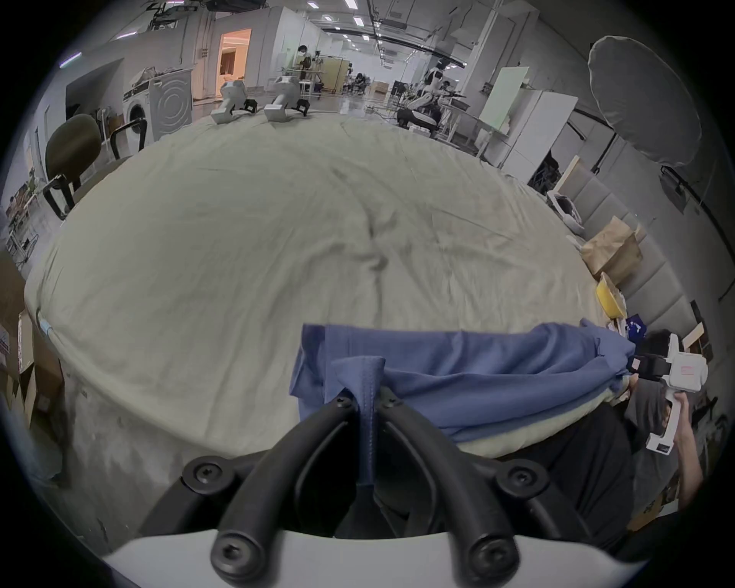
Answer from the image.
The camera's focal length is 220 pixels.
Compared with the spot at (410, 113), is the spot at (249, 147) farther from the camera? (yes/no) No
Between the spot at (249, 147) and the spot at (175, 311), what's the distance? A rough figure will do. I'd say 41cm.
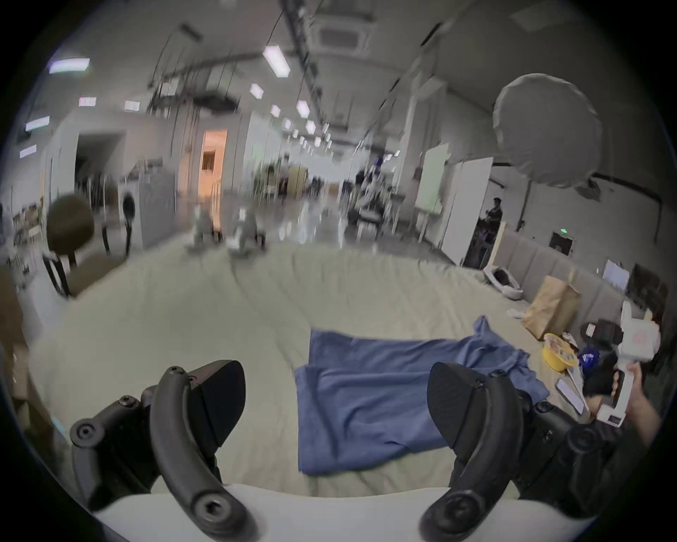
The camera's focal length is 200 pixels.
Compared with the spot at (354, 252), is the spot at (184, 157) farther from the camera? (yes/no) Yes
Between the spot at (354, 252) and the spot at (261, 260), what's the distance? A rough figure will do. I'd say 47cm.
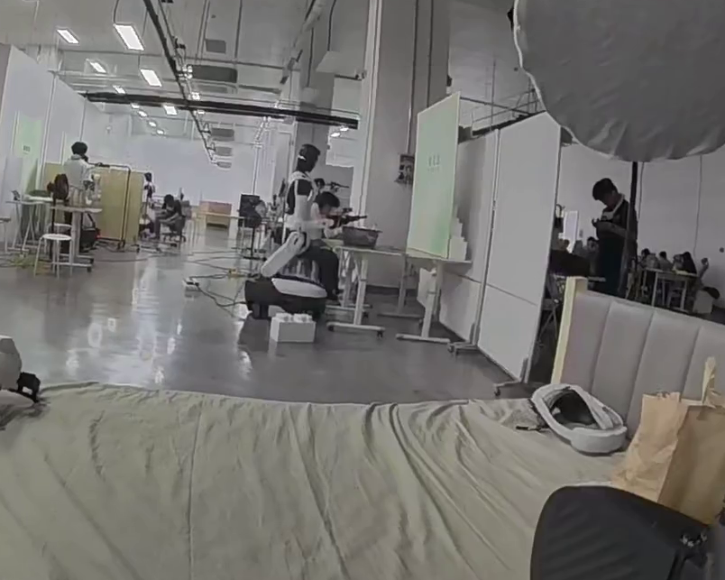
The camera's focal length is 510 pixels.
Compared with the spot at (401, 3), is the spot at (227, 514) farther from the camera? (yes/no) No
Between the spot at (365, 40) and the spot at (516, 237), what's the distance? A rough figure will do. I'd say 492cm.
